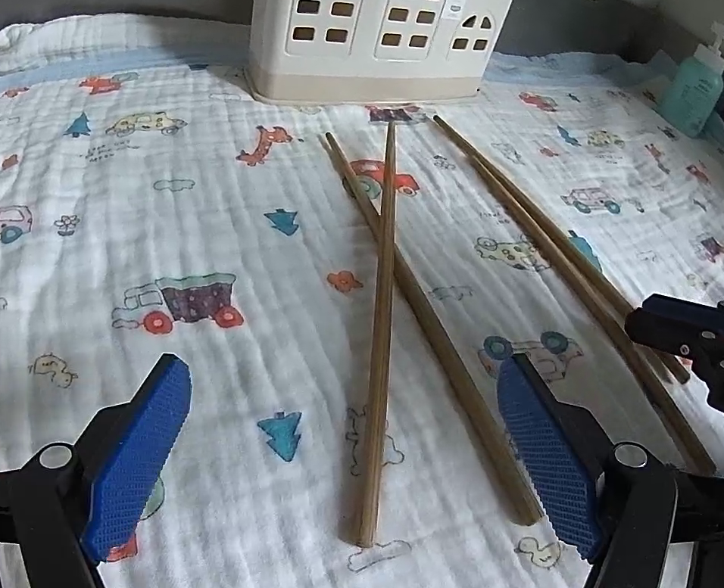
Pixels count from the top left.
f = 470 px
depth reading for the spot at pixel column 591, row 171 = 33.0cm
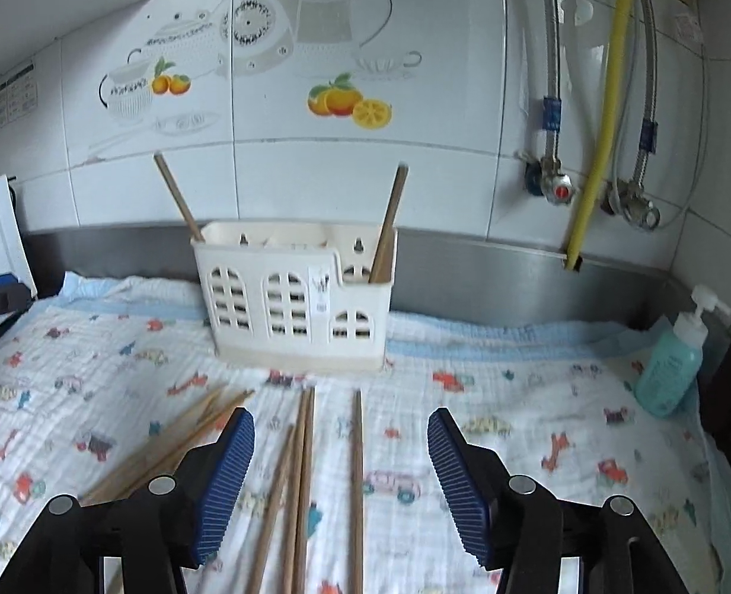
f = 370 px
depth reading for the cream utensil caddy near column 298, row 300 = 33.4cm
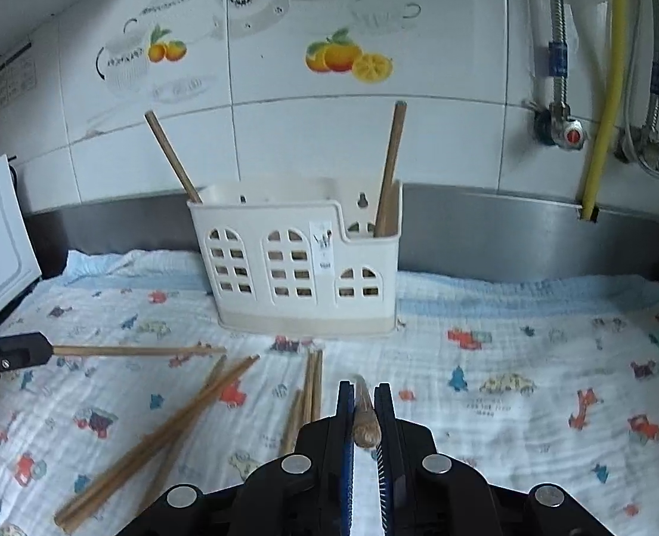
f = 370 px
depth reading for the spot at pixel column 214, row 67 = 40.3cm
